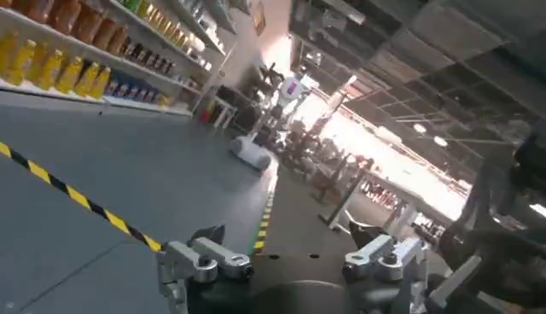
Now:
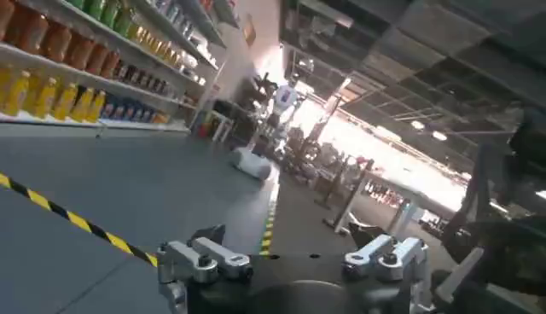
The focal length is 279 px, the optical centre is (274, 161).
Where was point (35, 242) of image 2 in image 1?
[34, 214]
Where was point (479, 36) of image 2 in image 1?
[490, 44]
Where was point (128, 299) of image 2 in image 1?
[124, 278]
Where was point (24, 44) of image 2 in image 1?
[31, 12]
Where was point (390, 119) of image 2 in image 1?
[392, 120]
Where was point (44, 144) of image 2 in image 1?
[46, 116]
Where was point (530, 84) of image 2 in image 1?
[536, 96]
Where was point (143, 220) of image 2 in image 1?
[142, 201]
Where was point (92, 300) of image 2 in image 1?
[89, 277]
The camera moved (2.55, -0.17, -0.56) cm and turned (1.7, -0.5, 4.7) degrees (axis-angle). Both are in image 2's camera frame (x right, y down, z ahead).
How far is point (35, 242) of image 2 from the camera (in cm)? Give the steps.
In image 1: (34, 214)
Lens distortion: small
Without the rotation = (34, 214) rotated by (-1.7, 0.5, -4.7) degrees = (42, 242)
Shift in x = 42 − 35 = 7 px, too small to triangulate
Estimated depth ≈ 82.9 cm
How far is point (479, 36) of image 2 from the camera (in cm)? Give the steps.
In image 1: (490, 44)
Lens distortion: small
Without the rotation = (490, 44) rotated by (-1.7, 0.5, -4.7) degrees = (481, 36)
Shift in x = 481 − 479 = 2 px, too small to triangulate
Estimated depth ≈ 309.4 cm
